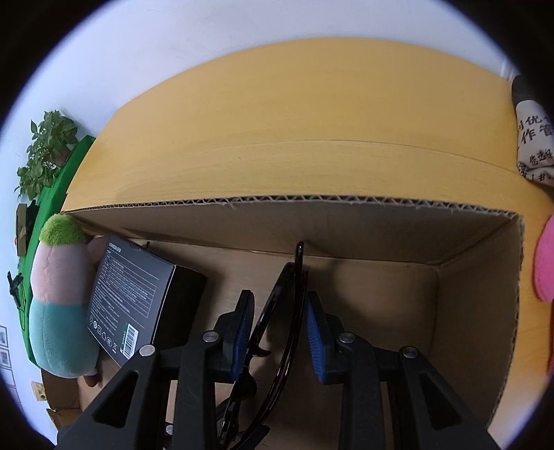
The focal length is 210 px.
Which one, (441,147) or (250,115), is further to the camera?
(250,115)

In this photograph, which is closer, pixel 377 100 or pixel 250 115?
pixel 377 100

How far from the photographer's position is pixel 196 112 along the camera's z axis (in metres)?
0.28

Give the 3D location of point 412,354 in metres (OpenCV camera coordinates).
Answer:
(0.051, 0.044, 0.061)

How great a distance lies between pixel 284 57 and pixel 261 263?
1.295ft

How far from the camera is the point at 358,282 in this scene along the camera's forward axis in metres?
0.13

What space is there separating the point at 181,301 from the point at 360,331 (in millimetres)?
128

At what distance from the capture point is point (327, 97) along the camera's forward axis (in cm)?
21.7

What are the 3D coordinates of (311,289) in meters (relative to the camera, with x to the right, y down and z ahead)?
(0.022, 0.033, 0.139)

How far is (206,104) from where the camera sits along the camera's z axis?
11.18 inches

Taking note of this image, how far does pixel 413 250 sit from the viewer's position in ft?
0.33

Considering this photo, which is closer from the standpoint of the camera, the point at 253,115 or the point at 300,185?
the point at 300,185

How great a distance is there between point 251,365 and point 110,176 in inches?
16.29

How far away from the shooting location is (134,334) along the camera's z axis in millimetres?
115

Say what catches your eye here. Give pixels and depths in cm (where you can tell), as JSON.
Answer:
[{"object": "pink plush", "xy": [545, 263]}, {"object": "yellow wooden table", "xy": [312, 111], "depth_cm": 21.2}, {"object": "printed cloth bag", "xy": [533, 145]}, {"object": "cardboard box", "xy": [346, 204], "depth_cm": 6.9}, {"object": "black product box", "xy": [132, 301], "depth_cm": 12.3}, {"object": "potted plant", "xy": [48, 152]}]

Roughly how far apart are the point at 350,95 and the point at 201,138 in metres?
0.20

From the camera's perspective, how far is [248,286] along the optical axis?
0.15 m

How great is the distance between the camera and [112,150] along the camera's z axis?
35.9 cm
